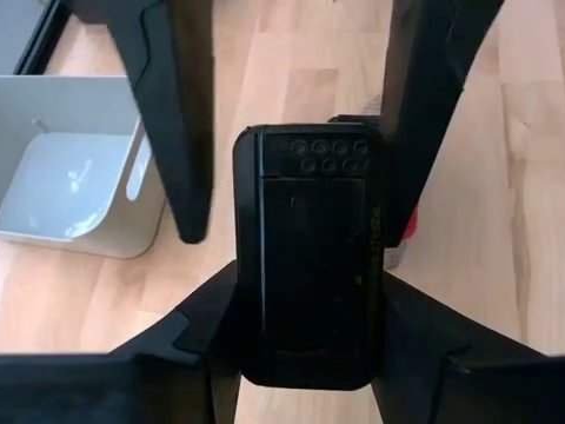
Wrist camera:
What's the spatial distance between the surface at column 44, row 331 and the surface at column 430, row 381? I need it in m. 0.344 m
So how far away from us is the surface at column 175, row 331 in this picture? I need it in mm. 65 mm
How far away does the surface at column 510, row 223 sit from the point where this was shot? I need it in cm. 29.0 cm
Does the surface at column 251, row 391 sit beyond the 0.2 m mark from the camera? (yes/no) yes
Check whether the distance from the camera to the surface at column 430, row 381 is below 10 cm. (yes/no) yes
